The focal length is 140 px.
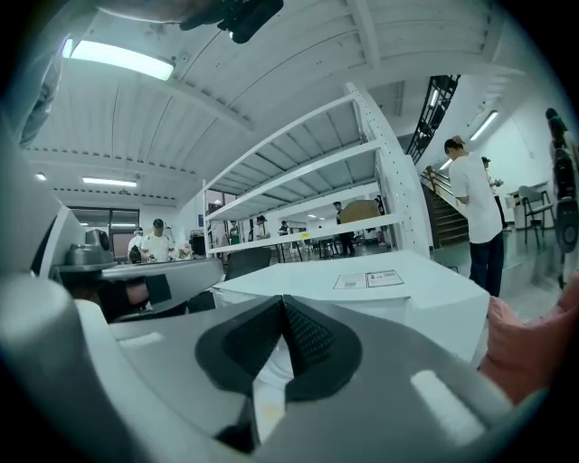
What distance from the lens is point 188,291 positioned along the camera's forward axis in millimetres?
86

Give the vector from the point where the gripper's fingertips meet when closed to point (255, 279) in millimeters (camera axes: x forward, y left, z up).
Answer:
(195, 66, -67)

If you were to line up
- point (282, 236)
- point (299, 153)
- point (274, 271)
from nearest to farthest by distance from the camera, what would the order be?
point (274, 271) → point (282, 236) → point (299, 153)

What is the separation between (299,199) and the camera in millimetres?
1536

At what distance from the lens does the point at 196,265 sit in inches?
3.85

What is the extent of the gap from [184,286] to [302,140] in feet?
4.38

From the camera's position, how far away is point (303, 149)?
1.25 metres

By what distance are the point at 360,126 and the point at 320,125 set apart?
0.36 meters

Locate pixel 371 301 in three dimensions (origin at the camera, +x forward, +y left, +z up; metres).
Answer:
(0.121, -0.090, -0.078)

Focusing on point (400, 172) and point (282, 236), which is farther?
point (282, 236)

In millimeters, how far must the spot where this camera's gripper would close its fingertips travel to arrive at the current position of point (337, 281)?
136

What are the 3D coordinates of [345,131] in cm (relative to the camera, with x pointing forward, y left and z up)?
(101.2, -51.9, 86.6)

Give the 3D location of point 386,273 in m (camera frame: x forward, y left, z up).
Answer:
(0.183, -0.159, -0.072)

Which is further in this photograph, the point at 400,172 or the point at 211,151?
the point at 211,151

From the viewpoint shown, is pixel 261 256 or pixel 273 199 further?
pixel 273 199

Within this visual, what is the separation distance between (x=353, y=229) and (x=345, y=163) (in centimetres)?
45.9

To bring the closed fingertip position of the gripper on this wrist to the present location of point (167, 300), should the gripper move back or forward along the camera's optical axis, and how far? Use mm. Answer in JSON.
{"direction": "back", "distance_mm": 36}

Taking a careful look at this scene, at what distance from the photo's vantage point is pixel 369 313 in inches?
4.80

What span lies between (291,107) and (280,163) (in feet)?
3.19

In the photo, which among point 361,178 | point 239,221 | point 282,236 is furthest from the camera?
point 239,221

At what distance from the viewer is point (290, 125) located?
2.977 feet

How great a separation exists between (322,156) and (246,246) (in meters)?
1.23

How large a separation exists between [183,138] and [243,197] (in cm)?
189.0

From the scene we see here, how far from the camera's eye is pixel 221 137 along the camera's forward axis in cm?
195.4

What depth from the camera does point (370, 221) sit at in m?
0.65

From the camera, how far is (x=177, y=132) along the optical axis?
60.28 inches

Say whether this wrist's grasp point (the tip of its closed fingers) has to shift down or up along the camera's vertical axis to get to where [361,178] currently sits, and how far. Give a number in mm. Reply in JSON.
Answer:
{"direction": "up", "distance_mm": 513}
